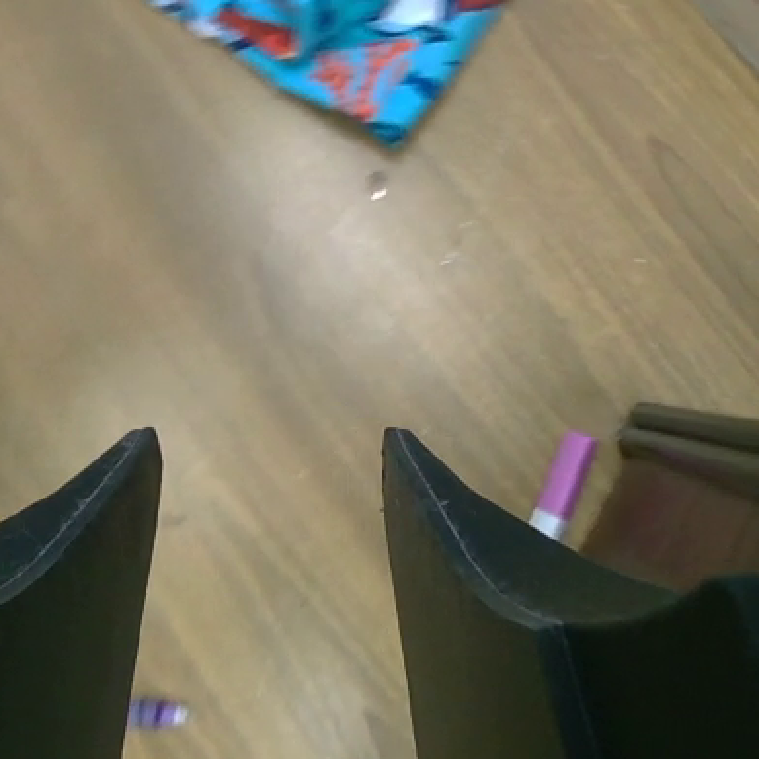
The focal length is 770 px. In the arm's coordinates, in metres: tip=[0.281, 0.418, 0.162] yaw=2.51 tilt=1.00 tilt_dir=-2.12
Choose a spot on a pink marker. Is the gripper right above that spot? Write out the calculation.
Pink marker: at (557, 504)
Spot straight below the gripper: (334, 447)
Error right in the picture ≈ 0.080 m
Error up in the picture ≈ -0.021 m
Picture right, in the arm's axes = (cos(yaw), sin(yaw)) = (cos(2.51), sin(2.51)) = (-0.807, 0.590)
Picture up, in the arm's axes = (-sin(yaw), cos(yaw)) = (-0.590, -0.807)
Move = error right × picture right + error up × picture up = 0.080 × (-0.807, 0.590) + (-0.021) × (-0.590, -0.807) = (-0.052, 0.064) m
Target = tip + move = (0.281, 0.418) + (-0.052, 0.064) = (0.229, 0.482) m
Distance to move = √((-0.052)² + 0.064²) = 0.082 m
Lined up (within 0.02 m)? 0.082 ≥ 0.02, so no
